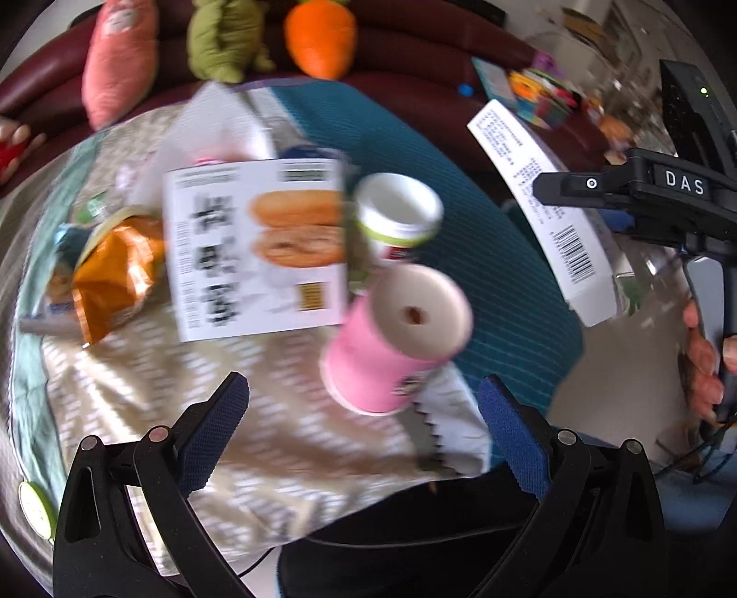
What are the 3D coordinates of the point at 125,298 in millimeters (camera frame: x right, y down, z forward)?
(-172, 0, 156)

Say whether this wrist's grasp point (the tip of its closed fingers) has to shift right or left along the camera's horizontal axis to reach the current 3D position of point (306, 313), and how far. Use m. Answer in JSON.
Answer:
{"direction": "left", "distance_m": 0.031}

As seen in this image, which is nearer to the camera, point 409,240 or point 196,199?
point 196,199

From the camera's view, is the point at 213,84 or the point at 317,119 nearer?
the point at 213,84

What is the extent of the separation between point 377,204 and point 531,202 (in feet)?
0.308

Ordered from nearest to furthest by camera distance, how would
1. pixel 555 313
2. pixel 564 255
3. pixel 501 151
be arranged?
pixel 564 255 → pixel 501 151 → pixel 555 313

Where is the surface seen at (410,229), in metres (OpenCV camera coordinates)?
(0.030, -0.042, 0.164)

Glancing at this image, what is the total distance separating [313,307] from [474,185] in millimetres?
316

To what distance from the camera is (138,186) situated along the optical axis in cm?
17.5

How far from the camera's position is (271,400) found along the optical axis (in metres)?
0.168

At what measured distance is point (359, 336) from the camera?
0.137 meters

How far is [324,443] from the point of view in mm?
162

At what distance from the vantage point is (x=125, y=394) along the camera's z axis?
0.140m

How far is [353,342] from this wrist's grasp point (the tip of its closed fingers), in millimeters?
19

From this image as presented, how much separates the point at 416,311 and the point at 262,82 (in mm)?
611

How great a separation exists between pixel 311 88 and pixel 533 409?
62.3 centimetres

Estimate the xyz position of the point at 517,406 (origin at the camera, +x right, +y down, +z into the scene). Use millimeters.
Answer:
(52, 36, 79)

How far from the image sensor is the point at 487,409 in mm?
98

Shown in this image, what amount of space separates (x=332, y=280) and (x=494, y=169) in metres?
0.897

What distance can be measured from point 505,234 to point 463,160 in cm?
52.4

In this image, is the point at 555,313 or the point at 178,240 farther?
the point at 555,313

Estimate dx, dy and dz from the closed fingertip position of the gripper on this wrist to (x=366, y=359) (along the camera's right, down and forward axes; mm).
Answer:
(4, -5, 8)

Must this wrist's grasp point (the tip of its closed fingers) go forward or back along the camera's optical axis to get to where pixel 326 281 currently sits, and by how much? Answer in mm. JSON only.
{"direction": "forward", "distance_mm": 30}

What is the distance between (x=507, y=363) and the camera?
0.720 ft

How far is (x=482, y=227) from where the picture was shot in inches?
12.03

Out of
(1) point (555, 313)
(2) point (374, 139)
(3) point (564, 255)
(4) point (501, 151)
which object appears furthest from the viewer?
(2) point (374, 139)

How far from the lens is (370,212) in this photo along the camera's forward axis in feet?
0.524
